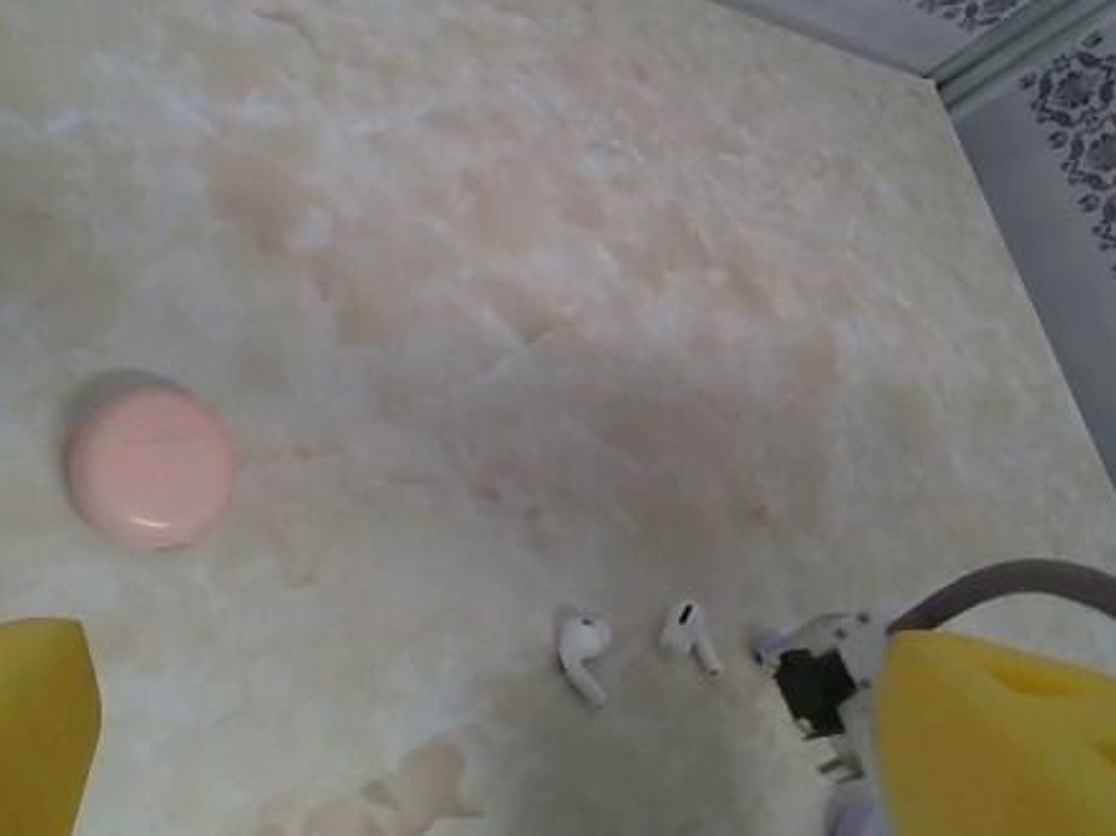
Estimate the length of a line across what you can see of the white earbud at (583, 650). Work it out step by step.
Real size ≈ 2.8 cm
Endpoints: (580, 693), (586, 617)
Size in the image = sqrt((586 - 580)^2 + (693 - 617)^2) = 76 px
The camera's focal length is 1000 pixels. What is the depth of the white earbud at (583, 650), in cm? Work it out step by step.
Depth = focal length * real size / size in the image = 1000 * 2.8 / 76 = 36.8 cm
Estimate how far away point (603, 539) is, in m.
0.409
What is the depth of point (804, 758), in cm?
41.8
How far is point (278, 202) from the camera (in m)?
0.392
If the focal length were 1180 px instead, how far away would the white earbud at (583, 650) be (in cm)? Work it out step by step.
Depth = focal length * real size / size in the image = 1180 * 2.8 / 76 = 43.5 cm
